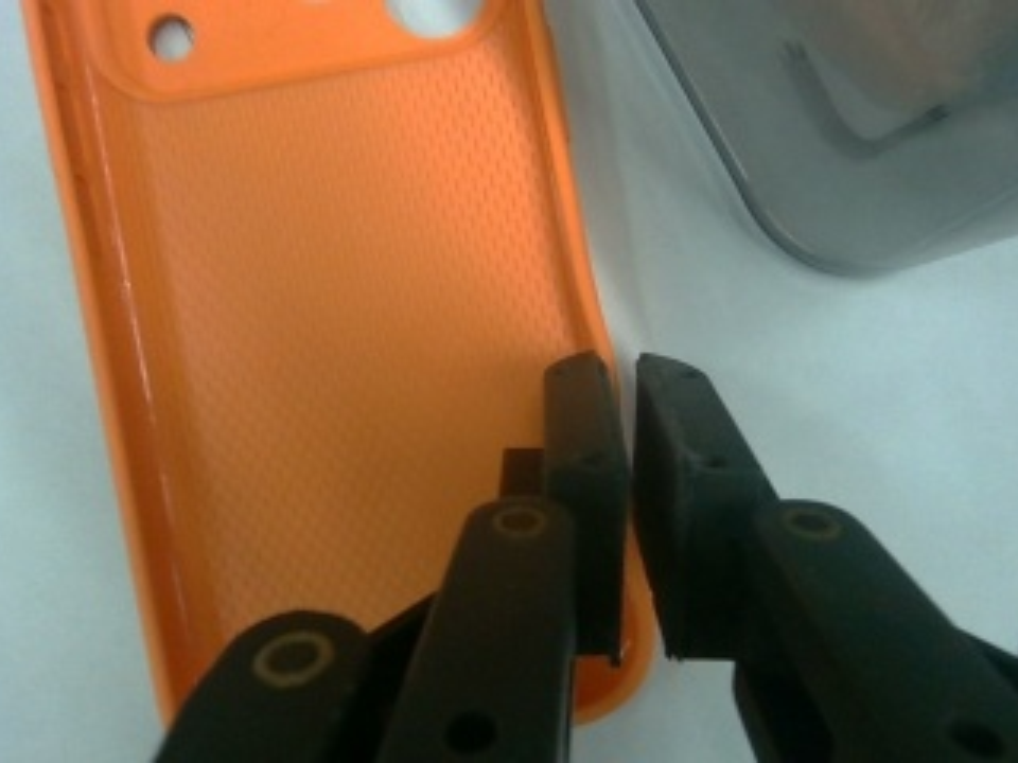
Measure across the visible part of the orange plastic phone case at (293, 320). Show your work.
True span ≈ 7.8 cm
Edge pixels: (95, 359), (588, 263)
Span in the image = √((588 - 95)² + (359 - 263)²) = 502 px
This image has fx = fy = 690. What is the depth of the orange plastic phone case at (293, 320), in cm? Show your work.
Distance = focal length · true span / span in the image = 690 · 7.8 / 502 = 10.7 cm
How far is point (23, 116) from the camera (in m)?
0.116
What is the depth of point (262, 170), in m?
0.112
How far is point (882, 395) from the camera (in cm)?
11.6
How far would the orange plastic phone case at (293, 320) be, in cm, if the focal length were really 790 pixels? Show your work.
Distance = focal length · true span / span in the image = 790 · 7.8 / 502 = 12.3 cm
